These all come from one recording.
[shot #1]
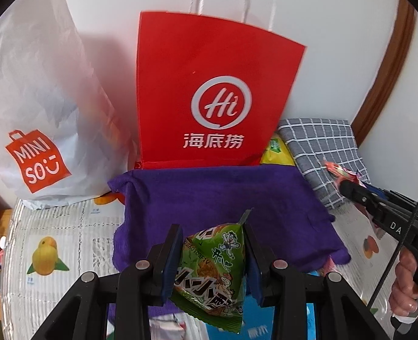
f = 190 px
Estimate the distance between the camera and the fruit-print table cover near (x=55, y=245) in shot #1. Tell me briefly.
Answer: Roughly 7.6 inches from the viewpoint.
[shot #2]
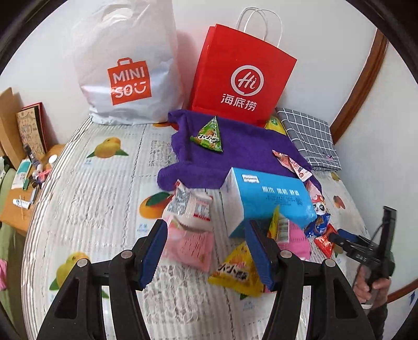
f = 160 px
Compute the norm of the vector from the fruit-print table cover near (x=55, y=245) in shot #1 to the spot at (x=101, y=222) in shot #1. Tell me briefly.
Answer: Somewhere around 3.5 inches.
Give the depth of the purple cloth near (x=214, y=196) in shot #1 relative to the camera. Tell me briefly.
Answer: Somewhere near 12.5 inches.
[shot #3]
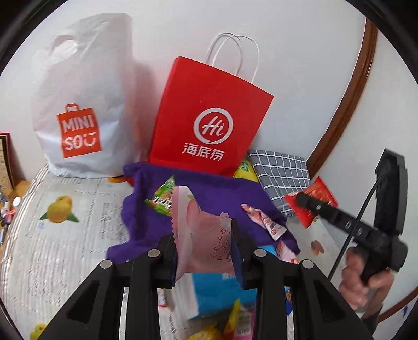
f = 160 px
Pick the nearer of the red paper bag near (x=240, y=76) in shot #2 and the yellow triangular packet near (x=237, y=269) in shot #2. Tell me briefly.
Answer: The yellow triangular packet, by the look of it.
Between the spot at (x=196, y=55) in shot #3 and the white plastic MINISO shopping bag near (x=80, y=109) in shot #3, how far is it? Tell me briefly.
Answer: About 10.9 inches apart.
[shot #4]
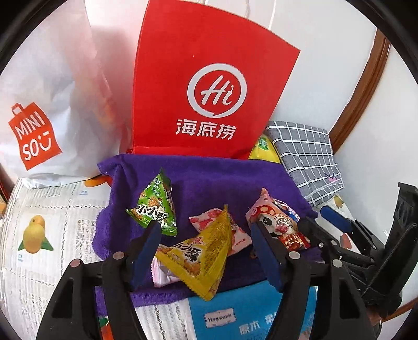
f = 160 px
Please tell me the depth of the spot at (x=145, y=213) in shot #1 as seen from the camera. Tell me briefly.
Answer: Depth: 10.5 inches.
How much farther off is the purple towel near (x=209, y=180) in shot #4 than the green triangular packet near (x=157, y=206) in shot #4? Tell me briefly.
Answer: 3.7 inches more distance.
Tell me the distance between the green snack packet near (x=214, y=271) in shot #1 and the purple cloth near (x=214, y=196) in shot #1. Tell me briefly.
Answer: Estimated: 8.9 inches.
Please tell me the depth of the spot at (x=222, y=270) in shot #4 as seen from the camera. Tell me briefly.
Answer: I'd estimate 5.2 inches.
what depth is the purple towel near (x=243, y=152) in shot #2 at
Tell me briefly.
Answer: The depth is 14.6 inches.
